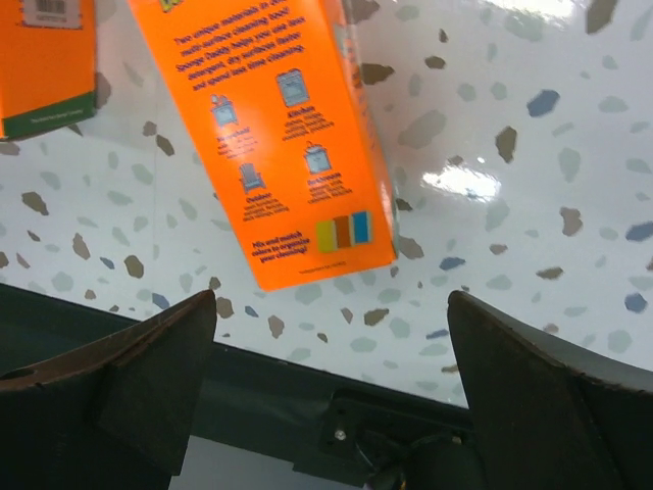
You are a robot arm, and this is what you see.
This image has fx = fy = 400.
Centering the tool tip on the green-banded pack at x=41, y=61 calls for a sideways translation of 13.7 cm left.
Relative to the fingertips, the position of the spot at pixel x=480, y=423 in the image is lower.
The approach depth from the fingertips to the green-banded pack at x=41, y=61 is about 10.7 cm.
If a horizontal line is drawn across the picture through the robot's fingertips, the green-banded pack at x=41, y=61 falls above it.
